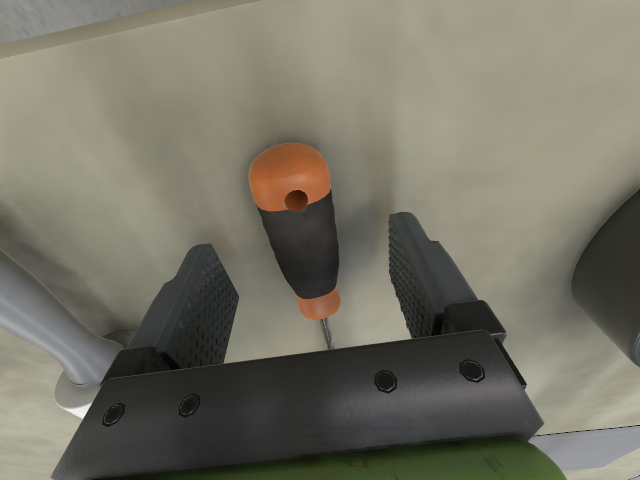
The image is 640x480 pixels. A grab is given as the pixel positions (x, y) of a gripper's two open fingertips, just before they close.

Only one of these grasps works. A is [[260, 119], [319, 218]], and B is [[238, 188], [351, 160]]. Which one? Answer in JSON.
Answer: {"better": "B", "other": "finger_hits_object"}

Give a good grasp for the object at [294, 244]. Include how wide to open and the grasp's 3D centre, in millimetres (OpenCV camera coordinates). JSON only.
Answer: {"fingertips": [[259, 243], [357, 228]], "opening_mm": 52, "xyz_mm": [-6, -2, 141]}

